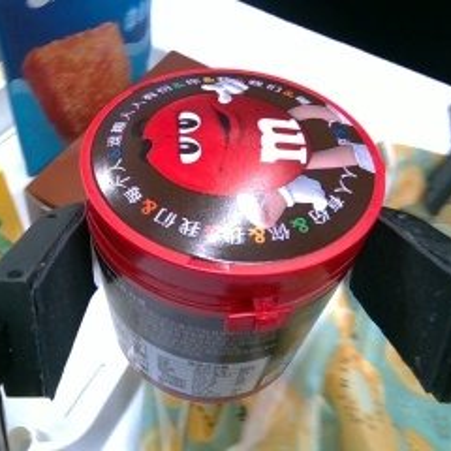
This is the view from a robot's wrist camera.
To get the red lid over to the brown box at pixel (53, 188), would it have to move closer to the camera or farther from the camera?
farther
Going by the image alone, is the red lid on the right or the left of the brown box at pixel (53, 188)?
right
Considering only width, is the red lid too wide to pass between fingers opened to 3 centimeters?
yes
